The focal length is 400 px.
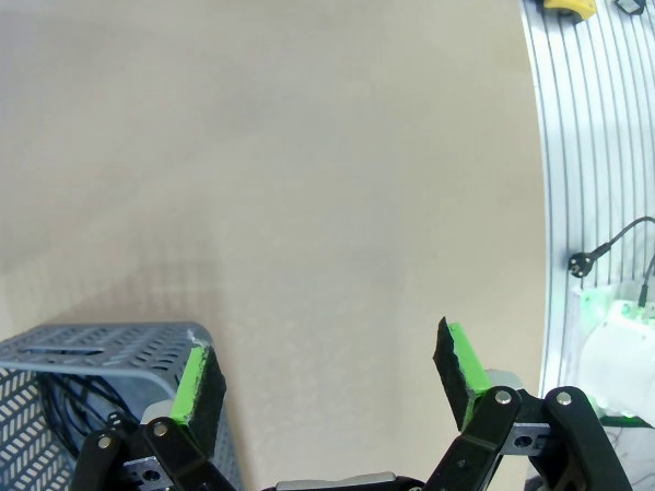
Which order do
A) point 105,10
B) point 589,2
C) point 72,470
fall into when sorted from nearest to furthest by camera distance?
point 105,10 → point 72,470 → point 589,2

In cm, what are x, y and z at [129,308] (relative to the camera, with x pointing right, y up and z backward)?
(-17.6, -5.6, -32.0)

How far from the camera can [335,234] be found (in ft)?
1.06

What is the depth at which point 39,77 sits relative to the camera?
0.940ft

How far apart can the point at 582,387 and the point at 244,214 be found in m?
0.56

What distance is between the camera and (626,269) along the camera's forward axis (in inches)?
19.61

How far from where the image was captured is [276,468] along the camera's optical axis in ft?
1.14

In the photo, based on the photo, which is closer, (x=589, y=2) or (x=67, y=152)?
(x=67, y=152)

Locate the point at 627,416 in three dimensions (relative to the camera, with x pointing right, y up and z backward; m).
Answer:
(0.470, -0.269, -0.453)

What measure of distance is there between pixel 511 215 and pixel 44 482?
532 mm

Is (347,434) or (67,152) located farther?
(347,434)

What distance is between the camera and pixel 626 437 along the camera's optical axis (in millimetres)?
1395

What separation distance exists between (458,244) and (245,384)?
225mm

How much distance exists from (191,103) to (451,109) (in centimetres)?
22.0

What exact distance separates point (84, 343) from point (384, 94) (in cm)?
31.1

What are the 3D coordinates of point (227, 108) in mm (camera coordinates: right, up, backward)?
(-82, 112, -306)

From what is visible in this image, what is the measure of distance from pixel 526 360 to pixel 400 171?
0.746 feet

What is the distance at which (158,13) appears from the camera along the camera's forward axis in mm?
289

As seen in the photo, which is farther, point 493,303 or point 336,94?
point 493,303

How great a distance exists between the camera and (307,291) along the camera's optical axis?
0.33 m

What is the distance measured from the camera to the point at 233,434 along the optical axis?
34.2 cm

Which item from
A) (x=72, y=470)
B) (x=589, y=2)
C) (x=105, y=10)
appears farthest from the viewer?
(x=589, y=2)

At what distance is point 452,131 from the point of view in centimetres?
32.0
